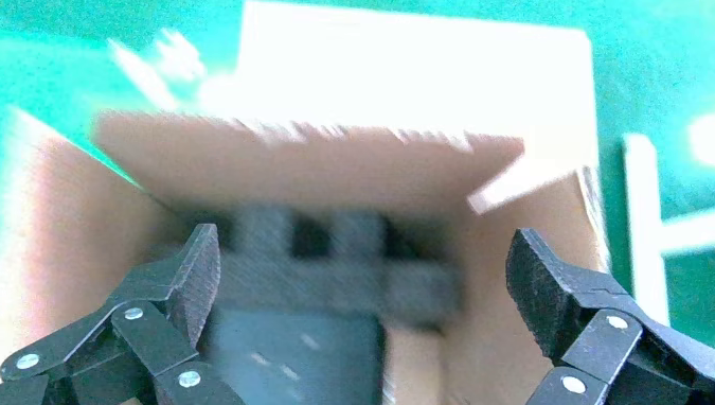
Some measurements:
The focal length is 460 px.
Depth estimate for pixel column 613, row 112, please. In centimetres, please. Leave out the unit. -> 47.8
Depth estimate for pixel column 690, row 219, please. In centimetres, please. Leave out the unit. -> 46.6
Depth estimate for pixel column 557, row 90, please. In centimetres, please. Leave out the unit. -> 47.7
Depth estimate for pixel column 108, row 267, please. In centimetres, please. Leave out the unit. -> 27.3
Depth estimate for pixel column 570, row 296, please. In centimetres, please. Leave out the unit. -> 11.3
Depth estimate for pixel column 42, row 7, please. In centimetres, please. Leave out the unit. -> 44.7
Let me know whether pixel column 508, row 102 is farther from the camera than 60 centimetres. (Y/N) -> N.
